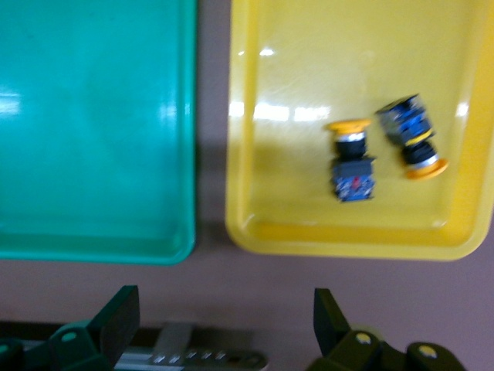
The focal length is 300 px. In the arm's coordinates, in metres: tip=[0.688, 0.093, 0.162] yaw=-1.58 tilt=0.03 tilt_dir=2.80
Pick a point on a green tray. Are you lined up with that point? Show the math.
Green tray: pixel (98, 75)
Spot straight below the gripper: (238, 225)
Error right in the image ≈ -0.139 m
Error up in the image ≈ 0.151 m
Image right, in the arm's axes = (cos(yaw), sin(yaw)) = (cos(-1.58), sin(-1.58)) = (-0.009, -1.000)
Image up, in the arm's axes = (-sin(yaw), cos(yaw)) = (1.000, -0.009)
Move = error right * image right + error up * image up = -0.139 * (-0.009, -1.000) + 0.151 * (1.000, -0.009) = (0.152, 0.138) m
New position = tip + move = (0.688, 0.093) + (0.152, 0.138) = (0.840, 0.231) m
Length of the move = sqrt(0.152^2 + 0.138^2) = 0.205 m
Lined up (within 0.02 m)? 0.205 >= 0.02, so no
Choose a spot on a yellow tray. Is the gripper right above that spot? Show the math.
Yellow tray: pixel (316, 62)
Spot straight below the gripper: (238, 225)
Error right in the image ≈ 0.080 m
Error up in the image ≈ 0.162 m
Image right, in the arm's axes = (cos(yaw), sin(yaw)) = (cos(-1.58), sin(-1.58)) = (-0.009, -1.000)
Image up, in the arm's axes = (-sin(yaw), cos(yaw)) = (1.000, -0.009)
Move = error right * image right + error up * image up = 0.080 * (-0.009, -1.000) + 0.162 * (1.000, -0.009) = (0.161, -0.081) m
New position = tip + move = (0.688, 0.093) + (0.161, -0.081) = (0.849, 0.012) m
Length of the move = sqrt(0.161^2 + (-0.081)^2) = 0.180 m
Lined up (within 0.02 m)? 0.180 >= 0.02, so no
